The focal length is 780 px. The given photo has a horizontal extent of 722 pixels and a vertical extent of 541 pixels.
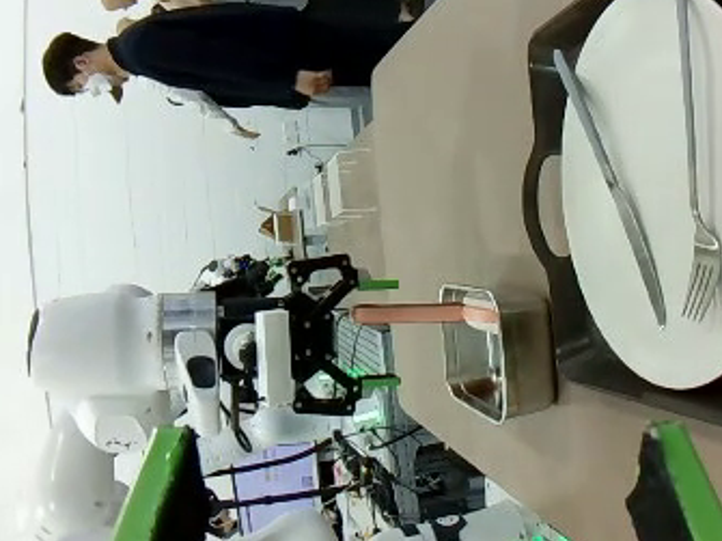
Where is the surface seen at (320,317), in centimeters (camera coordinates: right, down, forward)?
(-3.8, 4.3, 71.0)

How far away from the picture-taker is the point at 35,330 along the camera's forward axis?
25.19 inches

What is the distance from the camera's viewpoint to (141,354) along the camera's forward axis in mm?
664

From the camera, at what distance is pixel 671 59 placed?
1.454 feet

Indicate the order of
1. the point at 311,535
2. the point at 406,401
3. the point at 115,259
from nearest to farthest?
the point at 311,535 < the point at 406,401 < the point at 115,259

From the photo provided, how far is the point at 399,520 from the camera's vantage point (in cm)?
228.4

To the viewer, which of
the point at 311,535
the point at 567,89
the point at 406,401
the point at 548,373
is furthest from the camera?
the point at 406,401

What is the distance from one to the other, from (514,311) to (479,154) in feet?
0.788

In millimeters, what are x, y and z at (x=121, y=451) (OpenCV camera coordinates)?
(-230, 173, 712)

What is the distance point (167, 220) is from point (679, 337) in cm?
380.3

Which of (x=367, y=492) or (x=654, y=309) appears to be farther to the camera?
(x=367, y=492)

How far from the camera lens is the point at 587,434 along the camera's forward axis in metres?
0.651

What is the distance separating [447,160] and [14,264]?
3.507 meters

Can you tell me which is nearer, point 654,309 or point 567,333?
point 654,309

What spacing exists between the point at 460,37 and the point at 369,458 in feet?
5.518

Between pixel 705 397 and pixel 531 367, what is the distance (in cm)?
24.2

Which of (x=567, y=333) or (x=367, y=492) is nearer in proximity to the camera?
(x=567, y=333)

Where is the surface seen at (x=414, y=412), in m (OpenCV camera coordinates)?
(0.085, 0.230, 1.246)

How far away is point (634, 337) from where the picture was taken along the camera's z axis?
0.521 m

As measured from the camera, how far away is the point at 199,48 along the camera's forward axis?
2.352m

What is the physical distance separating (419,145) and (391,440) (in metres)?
1.331

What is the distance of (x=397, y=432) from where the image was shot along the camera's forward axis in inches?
88.27

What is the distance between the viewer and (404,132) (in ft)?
3.795
